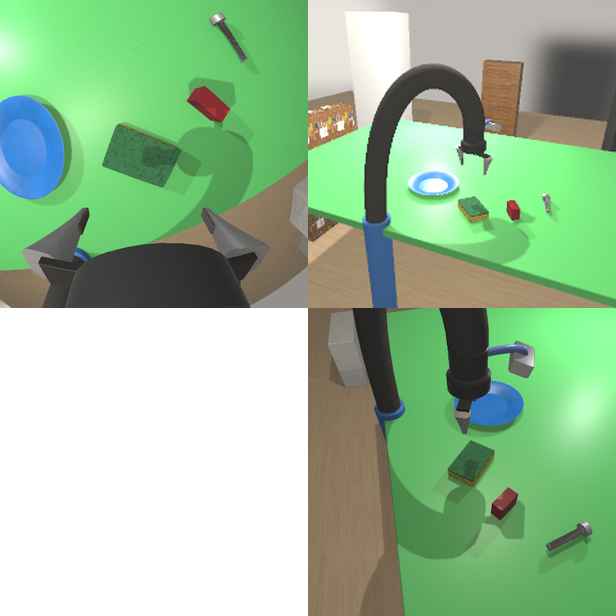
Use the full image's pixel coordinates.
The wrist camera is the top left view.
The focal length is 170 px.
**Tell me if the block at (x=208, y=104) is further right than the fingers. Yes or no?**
Yes

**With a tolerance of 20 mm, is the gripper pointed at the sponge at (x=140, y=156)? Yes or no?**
Yes

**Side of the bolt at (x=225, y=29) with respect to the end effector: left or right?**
With respect to the fingers, the bolt at (x=225, y=29) is located on the right.

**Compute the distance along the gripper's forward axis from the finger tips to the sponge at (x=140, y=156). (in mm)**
Along the tool axis, the sponge at (x=140, y=156) sits beyond the tool tip by 142 mm.

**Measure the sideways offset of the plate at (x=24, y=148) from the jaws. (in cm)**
Taken left-right from the claw, the plate at (x=24, y=148) is located 23.0 cm left.

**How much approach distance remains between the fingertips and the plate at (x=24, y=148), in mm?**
Along the tool axis, the plate at (x=24, y=148) sits beyond the tool tip by 161 mm.

